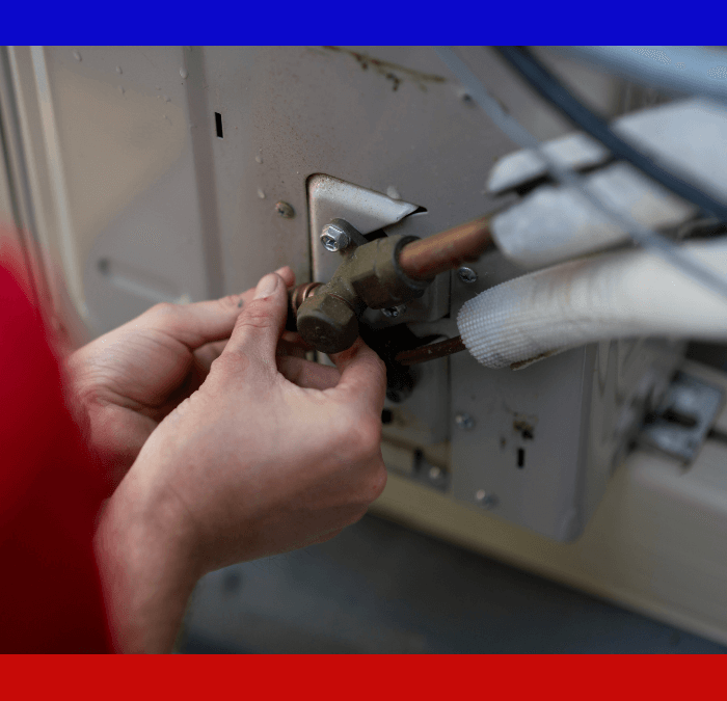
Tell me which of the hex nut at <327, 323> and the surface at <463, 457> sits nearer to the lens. Should be the hex nut at <327, 323>.
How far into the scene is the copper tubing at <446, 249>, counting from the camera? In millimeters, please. Its depth is about 444 millimeters.
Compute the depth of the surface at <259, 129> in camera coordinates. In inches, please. Roughly 20 inches from the viewpoint.
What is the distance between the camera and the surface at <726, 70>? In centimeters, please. The depth is 39 centimeters.
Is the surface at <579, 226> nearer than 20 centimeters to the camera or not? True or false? false
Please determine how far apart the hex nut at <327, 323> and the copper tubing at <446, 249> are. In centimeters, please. Around 7 centimeters.
